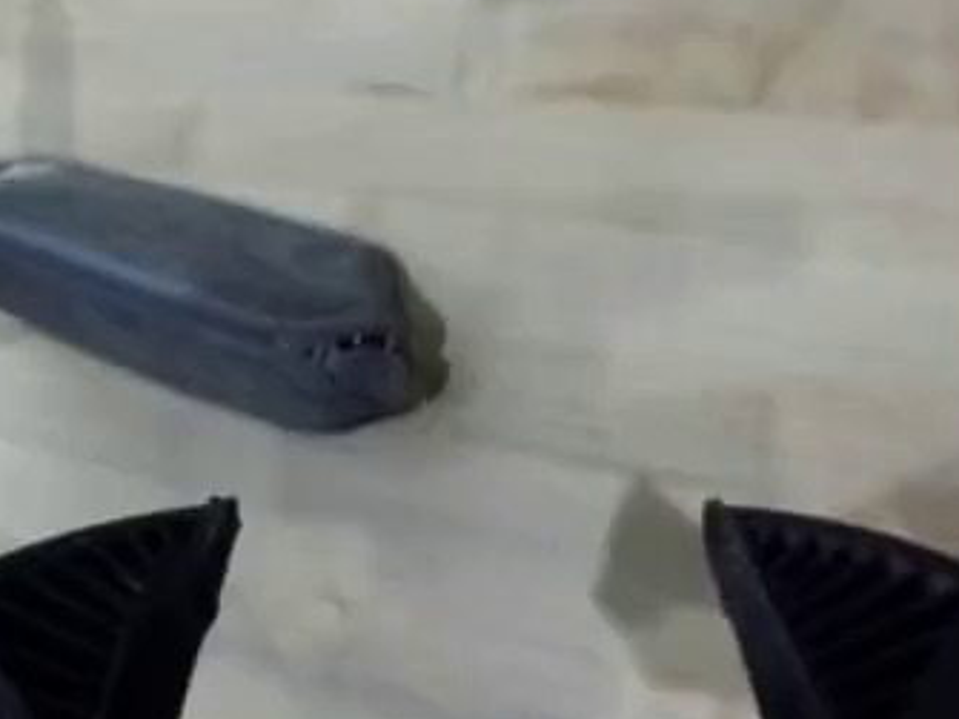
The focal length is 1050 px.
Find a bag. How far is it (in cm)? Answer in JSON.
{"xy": [178, 285], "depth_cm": 35.6}
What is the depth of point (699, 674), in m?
0.368
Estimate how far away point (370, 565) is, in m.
0.422
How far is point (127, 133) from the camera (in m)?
0.482
